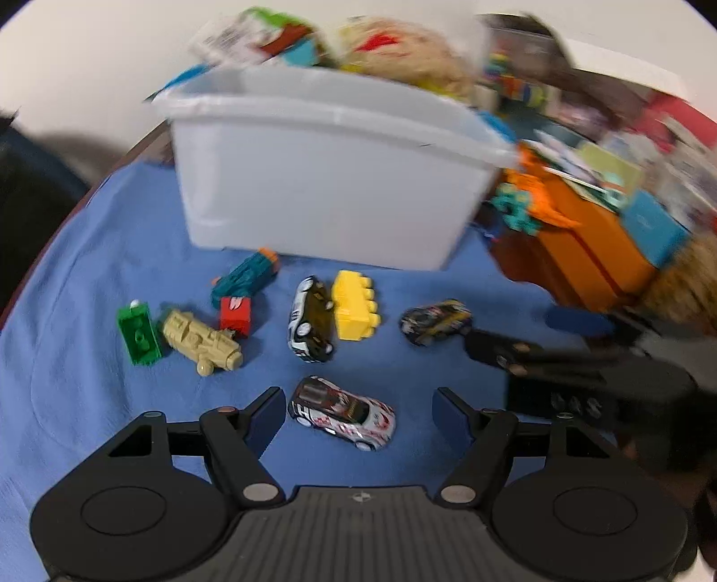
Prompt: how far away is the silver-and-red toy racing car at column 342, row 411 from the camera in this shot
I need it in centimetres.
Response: 18.4 cm

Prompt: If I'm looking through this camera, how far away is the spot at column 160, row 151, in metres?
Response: 0.412 m

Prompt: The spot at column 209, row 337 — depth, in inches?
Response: 7.9 in

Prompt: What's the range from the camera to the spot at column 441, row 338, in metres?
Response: 0.256 m

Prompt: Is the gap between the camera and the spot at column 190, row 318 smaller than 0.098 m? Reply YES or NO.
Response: NO

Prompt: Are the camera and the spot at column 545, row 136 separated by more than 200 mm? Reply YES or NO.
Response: YES

